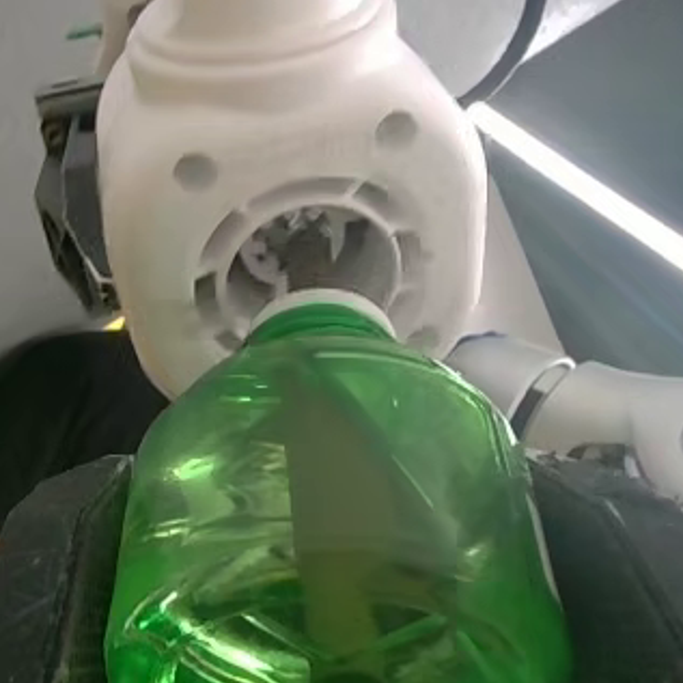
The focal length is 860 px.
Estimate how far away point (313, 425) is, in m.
0.081
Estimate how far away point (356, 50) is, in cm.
10.3
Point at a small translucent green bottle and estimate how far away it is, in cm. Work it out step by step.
Location: (339, 615)
Endpoints: (114, 596), (529, 499)
Size in pixels = √((529 - 114)² + (596 - 499)²) = 426 px
Physical size ≈ 3.9 cm
Distance from the camera = focal length × physical size / size in pixels = 860 × 3.9 / 426 = 7.9 cm
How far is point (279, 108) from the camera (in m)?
0.104
